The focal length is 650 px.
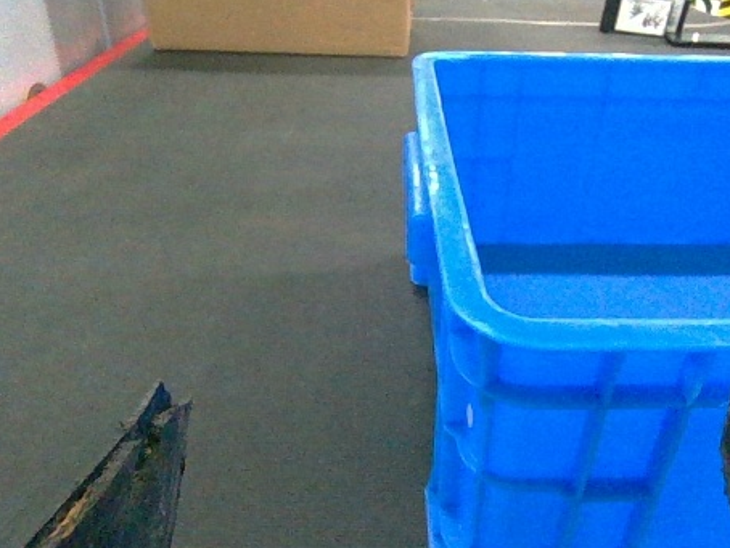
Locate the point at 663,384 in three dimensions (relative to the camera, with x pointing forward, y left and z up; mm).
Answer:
(207, -97, -36)

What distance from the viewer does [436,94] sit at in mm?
388

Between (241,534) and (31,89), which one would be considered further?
(31,89)

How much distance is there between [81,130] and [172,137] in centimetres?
11.8

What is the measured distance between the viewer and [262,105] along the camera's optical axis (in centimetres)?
90.3

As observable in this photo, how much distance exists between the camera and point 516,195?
51.5cm

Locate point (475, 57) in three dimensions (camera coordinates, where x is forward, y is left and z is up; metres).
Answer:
(0.450, -0.077, 0.153)

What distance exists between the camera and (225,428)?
389 mm

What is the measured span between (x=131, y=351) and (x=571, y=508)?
31.9 centimetres

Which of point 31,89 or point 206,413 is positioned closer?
point 206,413

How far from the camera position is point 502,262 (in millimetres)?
522

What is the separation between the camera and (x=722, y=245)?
53.7cm

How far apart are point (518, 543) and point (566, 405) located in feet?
0.277

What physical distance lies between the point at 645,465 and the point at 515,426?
52mm

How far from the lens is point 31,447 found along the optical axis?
1.247 ft

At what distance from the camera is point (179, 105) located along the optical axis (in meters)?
0.906

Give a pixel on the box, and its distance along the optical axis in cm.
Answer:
[624,507], 24.4 cm

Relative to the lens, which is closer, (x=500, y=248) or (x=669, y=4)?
(x=500, y=248)
